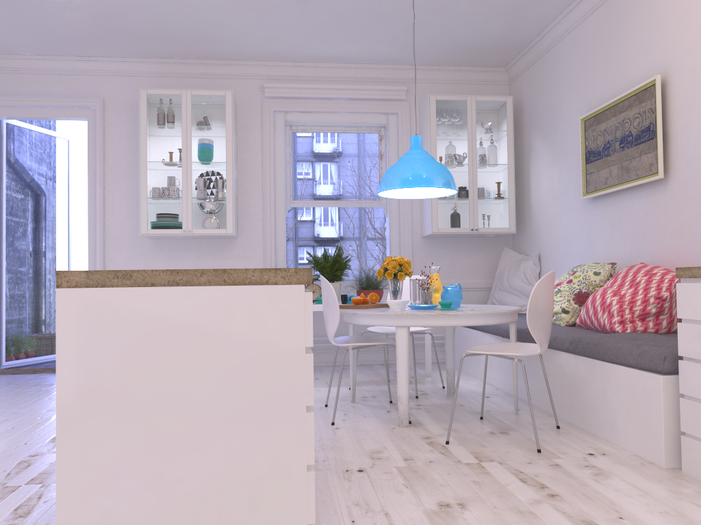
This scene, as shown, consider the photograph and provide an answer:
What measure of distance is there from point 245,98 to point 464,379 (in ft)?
10.9

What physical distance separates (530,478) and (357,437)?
960 millimetres

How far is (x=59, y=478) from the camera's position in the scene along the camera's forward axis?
1532 mm

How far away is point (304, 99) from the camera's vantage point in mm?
5937

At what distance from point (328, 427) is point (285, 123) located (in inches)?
138

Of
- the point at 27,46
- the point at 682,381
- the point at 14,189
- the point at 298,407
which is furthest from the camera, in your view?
the point at 14,189

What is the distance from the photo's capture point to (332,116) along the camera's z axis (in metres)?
6.00

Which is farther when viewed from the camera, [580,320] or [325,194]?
[325,194]

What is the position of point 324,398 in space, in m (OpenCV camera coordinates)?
(-0.18, 0.94, 4.17)

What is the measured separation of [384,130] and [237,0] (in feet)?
6.84

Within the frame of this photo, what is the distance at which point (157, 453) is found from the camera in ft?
5.12

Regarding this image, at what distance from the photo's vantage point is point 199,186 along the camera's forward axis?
5403mm

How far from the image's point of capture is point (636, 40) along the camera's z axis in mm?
3974

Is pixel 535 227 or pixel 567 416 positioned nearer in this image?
pixel 567 416

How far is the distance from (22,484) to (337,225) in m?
7.08

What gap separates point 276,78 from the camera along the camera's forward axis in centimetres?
590

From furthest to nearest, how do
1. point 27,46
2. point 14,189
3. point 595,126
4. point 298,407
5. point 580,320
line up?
point 14,189 → point 27,46 → point 595,126 → point 580,320 → point 298,407

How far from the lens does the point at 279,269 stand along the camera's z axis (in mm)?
1613

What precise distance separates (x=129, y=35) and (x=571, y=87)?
146 inches

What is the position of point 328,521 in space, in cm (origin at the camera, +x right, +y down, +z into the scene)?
(-7, 87, 203)

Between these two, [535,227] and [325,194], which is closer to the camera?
[535,227]

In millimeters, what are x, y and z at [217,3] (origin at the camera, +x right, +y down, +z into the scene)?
(-1012, -1969, 4613)

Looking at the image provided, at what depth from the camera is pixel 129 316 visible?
5.13 feet
